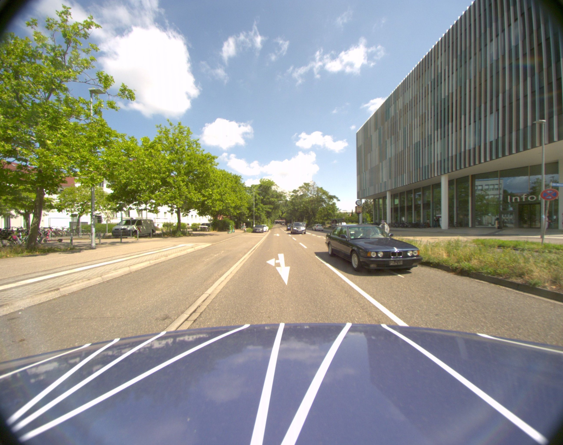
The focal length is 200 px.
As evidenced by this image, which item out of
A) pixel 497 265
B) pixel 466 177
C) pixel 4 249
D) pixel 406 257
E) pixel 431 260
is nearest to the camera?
pixel 497 265

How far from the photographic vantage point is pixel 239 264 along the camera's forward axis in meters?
8.36

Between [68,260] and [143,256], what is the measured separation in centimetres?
245

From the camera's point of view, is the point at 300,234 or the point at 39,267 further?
the point at 300,234

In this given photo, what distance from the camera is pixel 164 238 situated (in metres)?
19.2

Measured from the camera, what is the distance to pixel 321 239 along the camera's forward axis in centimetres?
1877

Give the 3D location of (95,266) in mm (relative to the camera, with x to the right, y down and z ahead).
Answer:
(-6555, 1447, 6943)

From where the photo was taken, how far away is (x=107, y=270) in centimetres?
625

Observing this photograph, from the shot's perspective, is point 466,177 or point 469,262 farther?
point 466,177

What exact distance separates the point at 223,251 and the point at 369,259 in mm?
8426

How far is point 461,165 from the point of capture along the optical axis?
1025 inches

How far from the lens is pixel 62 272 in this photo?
5983 mm

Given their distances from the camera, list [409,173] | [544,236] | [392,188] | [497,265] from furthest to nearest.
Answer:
[392,188], [409,173], [544,236], [497,265]

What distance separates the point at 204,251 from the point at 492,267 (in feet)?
39.6

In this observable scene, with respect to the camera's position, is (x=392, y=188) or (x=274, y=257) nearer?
(x=274, y=257)

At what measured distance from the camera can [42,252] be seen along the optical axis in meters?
9.34

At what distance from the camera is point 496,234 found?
20.0 metres

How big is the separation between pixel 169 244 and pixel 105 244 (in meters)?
4.72

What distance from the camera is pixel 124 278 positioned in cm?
597

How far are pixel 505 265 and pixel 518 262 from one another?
1.06 feet

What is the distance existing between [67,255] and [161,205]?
30.4ft

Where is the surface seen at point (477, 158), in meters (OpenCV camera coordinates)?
(23.30, -7.87, 23.66)

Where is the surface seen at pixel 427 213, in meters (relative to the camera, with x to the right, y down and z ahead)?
(31.86, -2.42, 43.51)
